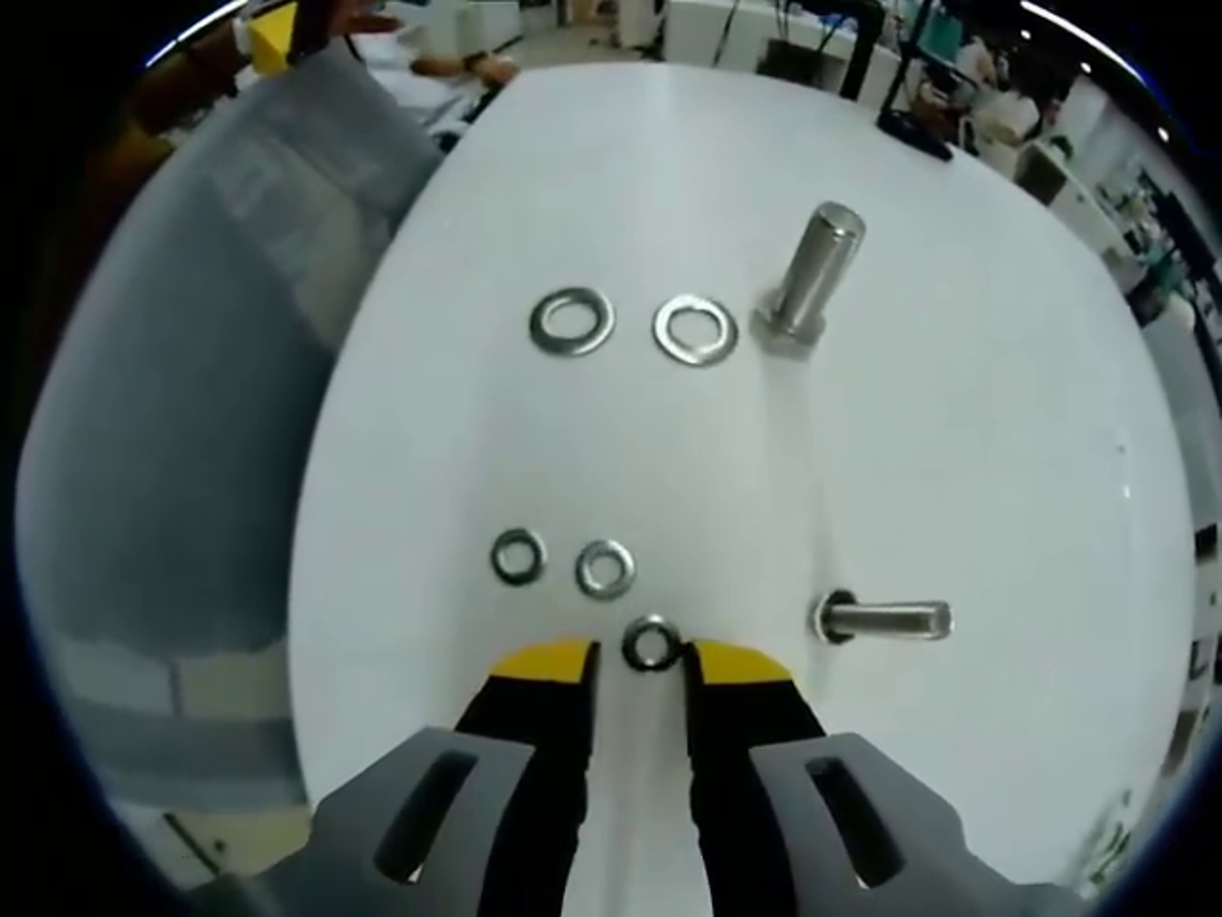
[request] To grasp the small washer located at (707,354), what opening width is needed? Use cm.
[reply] 3 centimeters
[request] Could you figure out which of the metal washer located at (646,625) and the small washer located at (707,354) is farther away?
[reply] the small washer
